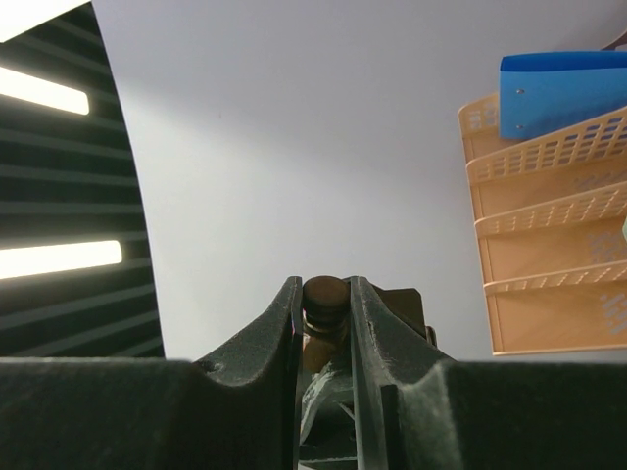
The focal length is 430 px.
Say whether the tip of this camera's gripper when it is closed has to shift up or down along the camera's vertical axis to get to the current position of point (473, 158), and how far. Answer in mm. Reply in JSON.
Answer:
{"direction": "up", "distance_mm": 132}

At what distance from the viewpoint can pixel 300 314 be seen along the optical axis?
0.112 metres

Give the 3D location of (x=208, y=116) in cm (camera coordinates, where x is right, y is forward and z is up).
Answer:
(-19.5, 80.3, 22.1)

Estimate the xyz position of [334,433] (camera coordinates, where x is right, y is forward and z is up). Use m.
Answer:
(0.010, 0.207, -0.098)

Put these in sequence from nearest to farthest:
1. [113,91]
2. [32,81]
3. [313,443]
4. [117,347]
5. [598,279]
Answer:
[313,443]
[598,279]
[32,81]
[117,347]
[113,91]

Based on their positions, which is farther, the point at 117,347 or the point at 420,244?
the point at 117,347

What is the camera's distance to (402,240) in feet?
2.251

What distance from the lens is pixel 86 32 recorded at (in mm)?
2279

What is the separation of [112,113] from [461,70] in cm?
221.7

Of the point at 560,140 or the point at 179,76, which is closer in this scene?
the point at 560,140

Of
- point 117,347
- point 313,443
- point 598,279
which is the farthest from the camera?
point 117,347

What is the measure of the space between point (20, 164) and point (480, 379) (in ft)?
7.462

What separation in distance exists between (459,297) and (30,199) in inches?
76.45

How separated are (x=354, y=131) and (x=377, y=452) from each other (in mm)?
672

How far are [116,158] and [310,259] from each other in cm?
196.6

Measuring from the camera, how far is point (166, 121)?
2.754ft

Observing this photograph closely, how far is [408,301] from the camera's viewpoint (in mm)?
191

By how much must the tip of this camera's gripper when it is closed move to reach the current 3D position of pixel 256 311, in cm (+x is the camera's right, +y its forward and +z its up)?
(-11.2, 65.1, -12.6)

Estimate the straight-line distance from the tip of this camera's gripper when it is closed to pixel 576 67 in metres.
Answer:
0.433

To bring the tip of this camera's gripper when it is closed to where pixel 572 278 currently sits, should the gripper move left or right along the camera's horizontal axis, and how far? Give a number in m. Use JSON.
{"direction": "right", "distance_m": 0.302}

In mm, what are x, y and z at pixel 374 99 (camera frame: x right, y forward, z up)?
(99, 683, 218)

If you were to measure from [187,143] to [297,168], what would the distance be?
0.769 ft

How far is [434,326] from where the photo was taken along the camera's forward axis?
2.220ft

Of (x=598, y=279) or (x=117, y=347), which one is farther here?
(x=117, y=347)

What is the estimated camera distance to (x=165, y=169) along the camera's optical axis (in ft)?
2.791

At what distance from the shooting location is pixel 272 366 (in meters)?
0.074

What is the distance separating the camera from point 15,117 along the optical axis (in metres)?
1.896
